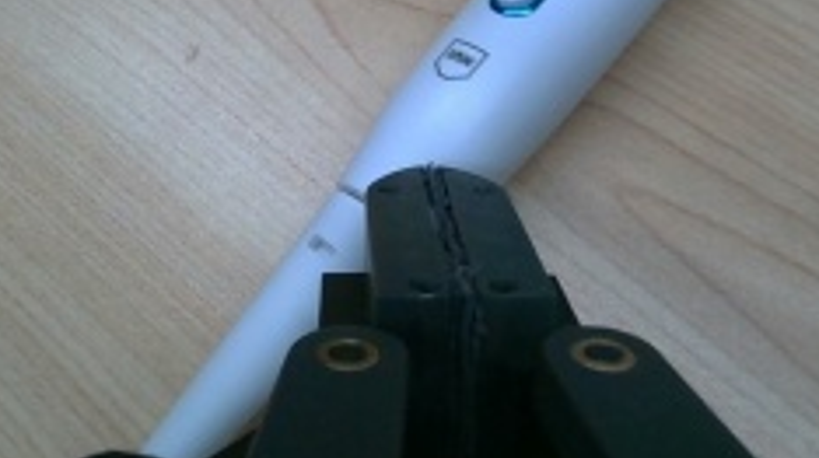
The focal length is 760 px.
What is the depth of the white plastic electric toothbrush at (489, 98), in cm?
12.7
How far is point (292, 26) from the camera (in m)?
0.14
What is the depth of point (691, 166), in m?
0.13
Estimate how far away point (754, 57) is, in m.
0.14
